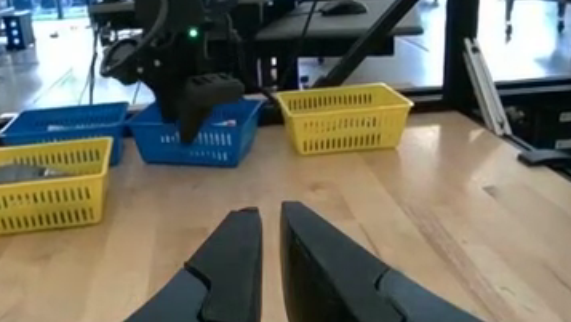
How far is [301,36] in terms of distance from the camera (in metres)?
1.09

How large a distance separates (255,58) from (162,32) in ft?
2.28

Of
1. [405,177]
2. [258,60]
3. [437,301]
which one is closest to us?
[437,301]

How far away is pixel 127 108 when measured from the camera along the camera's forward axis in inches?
26.85

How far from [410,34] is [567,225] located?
1.869 ft

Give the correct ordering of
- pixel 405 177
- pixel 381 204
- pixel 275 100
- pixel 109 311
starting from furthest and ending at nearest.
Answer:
pixel 275 100 → pixel 405 177 → pixel 381 204 → pixel 109 311

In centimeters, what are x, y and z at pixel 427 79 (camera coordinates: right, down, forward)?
(22.8, -13.5, 87.6)

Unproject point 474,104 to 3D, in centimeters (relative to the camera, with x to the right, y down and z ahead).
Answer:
(26.4, -8.1, 77.2)

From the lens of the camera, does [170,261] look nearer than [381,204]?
Yes

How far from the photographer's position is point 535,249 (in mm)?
454

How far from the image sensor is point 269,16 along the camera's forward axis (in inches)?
48.67

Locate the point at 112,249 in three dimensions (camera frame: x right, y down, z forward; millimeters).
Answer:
(-158, 80, 462)

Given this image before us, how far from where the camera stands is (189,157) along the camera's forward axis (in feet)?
2.04

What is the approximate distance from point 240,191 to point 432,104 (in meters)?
0.36

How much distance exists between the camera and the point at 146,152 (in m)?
0.63

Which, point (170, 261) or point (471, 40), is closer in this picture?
point (170, 261)

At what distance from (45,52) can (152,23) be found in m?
4.15

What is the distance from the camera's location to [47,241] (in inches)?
18.69

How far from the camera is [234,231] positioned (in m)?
0.09

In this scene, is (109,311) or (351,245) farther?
(109,311)

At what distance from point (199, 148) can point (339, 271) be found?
0.55 m

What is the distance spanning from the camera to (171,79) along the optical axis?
51.3 centimetres

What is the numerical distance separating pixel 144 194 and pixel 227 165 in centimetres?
11.0
